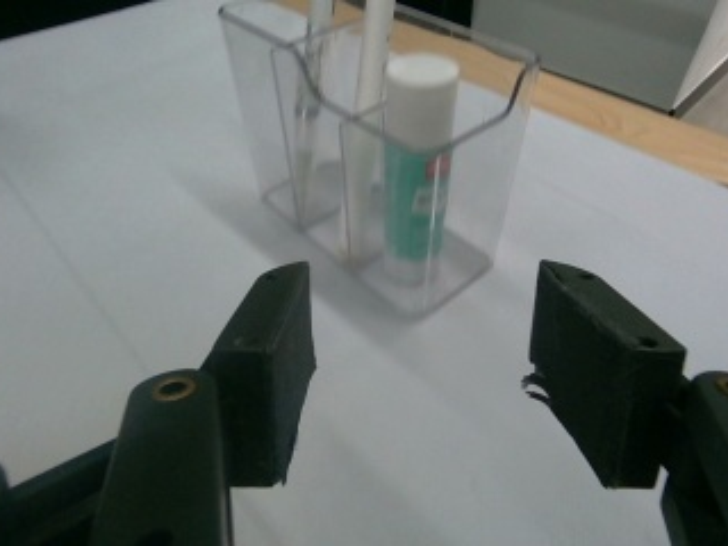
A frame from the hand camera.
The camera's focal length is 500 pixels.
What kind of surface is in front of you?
A white tabletop
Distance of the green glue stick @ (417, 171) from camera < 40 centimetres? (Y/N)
Y
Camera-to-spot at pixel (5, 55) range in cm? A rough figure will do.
approx. 43 centimetres
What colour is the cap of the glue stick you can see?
The cap is white.
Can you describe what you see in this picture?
Between my two dark gripper fingers I see a white surface with a clear plastic holder on it, containing a glue stick and a couple of slim, pen-like items.
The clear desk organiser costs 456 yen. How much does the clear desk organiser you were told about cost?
456 yen
